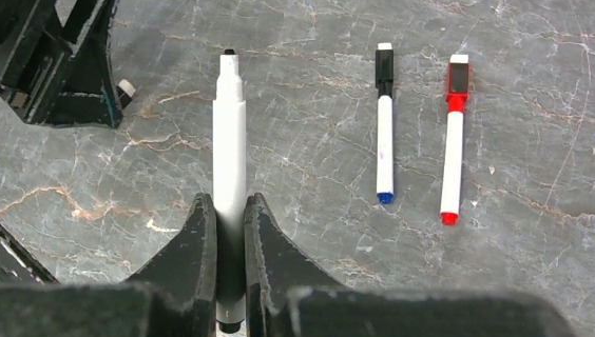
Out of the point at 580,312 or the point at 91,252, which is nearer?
the point at 580,312

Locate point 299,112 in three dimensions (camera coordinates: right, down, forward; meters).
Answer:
(0.000, -0.040, 0.323)

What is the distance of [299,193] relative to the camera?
11.83 inches

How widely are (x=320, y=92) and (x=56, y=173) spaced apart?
21.0 cm

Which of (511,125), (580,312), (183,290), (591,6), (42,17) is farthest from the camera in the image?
(591,6)

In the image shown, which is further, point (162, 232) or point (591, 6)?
point (591, 6)

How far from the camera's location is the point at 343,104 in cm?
32.0

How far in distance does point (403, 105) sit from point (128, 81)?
0.21m

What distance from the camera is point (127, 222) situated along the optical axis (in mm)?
308

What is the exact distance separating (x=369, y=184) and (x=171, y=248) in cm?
21.3

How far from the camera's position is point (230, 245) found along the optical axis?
98 millimetres

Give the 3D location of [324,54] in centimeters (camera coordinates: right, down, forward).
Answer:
(1.9, -8.4, 33.8)

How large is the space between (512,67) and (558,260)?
125 mm

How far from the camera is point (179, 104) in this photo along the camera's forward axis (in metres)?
0.34

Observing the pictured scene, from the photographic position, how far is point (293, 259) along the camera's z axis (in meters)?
0.09

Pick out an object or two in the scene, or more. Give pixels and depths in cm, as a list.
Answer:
- white pen (229, 123): 12.1 cm

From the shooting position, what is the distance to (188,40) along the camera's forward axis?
1.184ft

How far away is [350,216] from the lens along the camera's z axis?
0.29 metres
